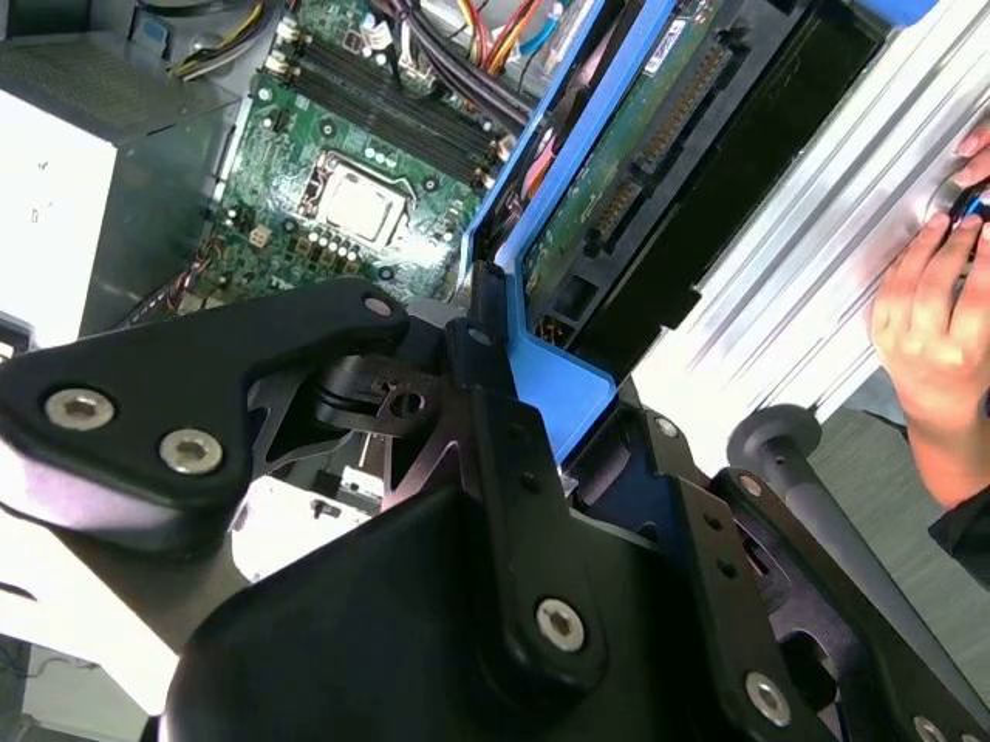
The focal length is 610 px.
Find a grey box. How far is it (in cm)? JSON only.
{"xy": [112, 146], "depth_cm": 27.1}
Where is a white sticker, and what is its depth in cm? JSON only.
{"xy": [661, 53], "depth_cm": 12.4}
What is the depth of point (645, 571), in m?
0.088
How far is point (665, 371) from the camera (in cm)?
51.3
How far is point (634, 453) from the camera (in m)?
0.122
